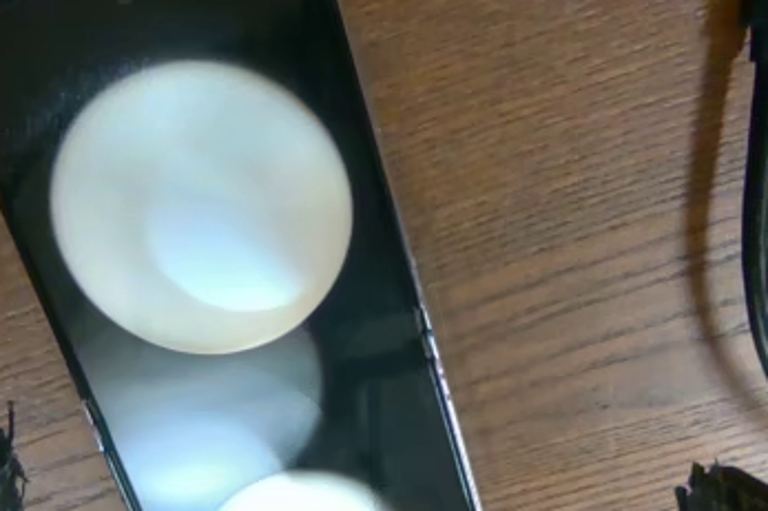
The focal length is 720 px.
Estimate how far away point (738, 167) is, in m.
0.14
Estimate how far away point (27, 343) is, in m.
0.15
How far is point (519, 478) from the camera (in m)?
0.16
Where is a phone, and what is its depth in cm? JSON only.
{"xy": [151, 69], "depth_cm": 12.8}
